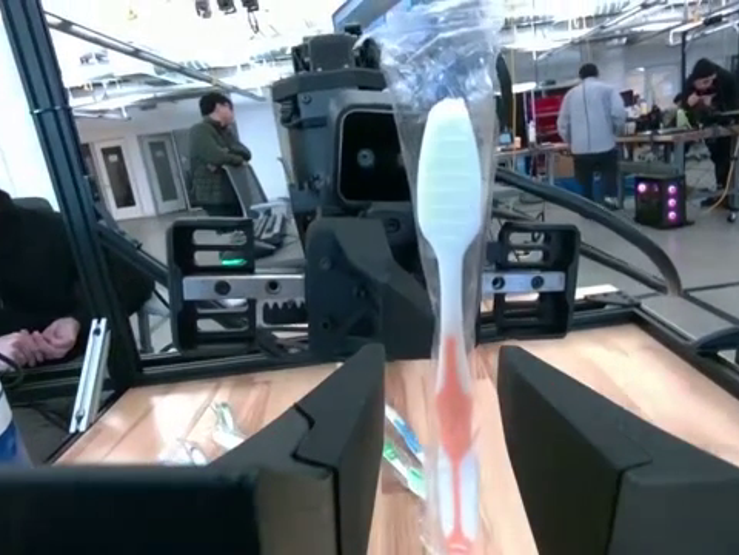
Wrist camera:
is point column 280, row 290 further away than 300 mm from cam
No.

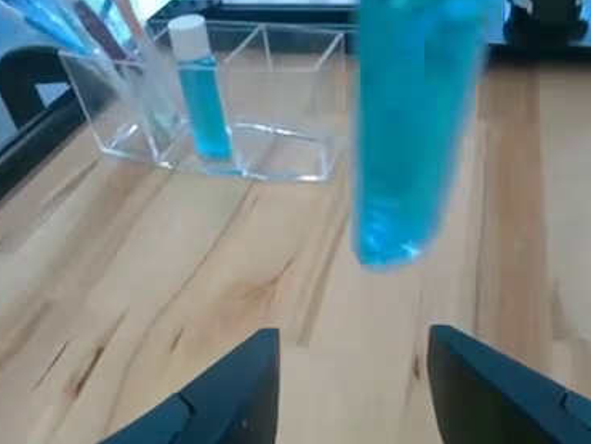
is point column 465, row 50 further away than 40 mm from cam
Yes.

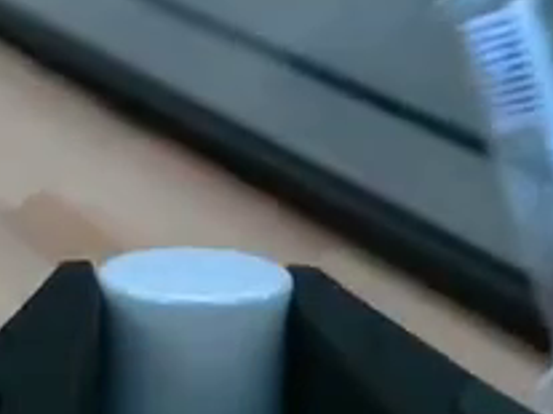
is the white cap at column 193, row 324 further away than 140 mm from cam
No.

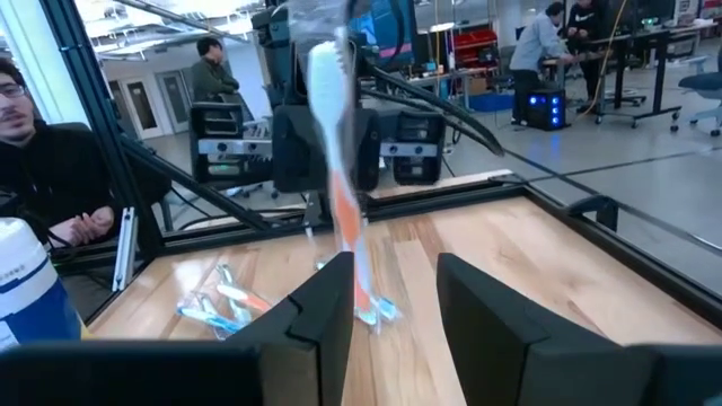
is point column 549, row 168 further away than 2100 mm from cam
Yes.

